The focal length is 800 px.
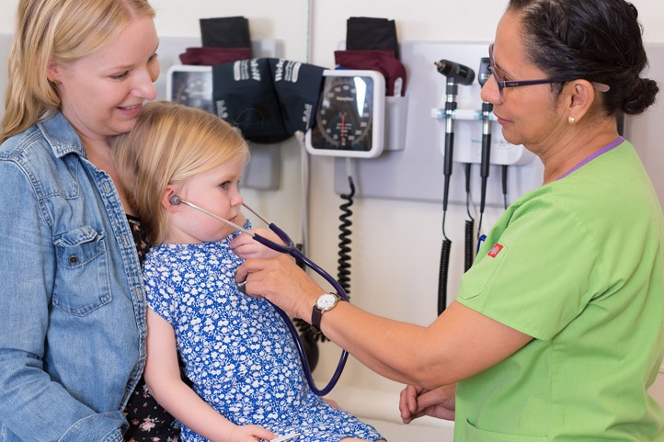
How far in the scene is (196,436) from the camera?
1337 millimetres

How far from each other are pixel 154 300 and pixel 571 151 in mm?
711

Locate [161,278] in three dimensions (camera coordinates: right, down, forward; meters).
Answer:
(-0.29, 0.10, 1.34)

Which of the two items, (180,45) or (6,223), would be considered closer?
(6,223)

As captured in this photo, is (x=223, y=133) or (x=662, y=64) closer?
(x=223, y=133)

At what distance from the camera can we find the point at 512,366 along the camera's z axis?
118cm

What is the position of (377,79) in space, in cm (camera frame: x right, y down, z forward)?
(10, -33, 186)

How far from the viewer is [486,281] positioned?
3.67ft

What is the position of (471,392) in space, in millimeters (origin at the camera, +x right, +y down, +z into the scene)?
(221, 273, 1273)

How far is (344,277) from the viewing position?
6.66ft

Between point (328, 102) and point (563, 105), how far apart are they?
809 millimetres

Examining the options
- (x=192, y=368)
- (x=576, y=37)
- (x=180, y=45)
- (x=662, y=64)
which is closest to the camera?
(x=576, y=37)

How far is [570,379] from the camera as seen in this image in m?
1.16

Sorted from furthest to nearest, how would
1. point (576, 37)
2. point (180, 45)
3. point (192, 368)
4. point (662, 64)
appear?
point (180, 45)
point (662, 64)
point (192, 368)
point (576, 37)

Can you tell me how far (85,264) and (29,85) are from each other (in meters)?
0.31

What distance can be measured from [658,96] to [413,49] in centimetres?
56

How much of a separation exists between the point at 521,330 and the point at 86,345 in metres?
0.67

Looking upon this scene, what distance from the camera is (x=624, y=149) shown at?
4.06 ft

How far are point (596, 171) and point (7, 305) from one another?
34.8 inches

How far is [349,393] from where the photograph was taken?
2.10m

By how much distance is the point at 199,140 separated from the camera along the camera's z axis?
1.41 m

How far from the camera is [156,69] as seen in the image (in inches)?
55.9
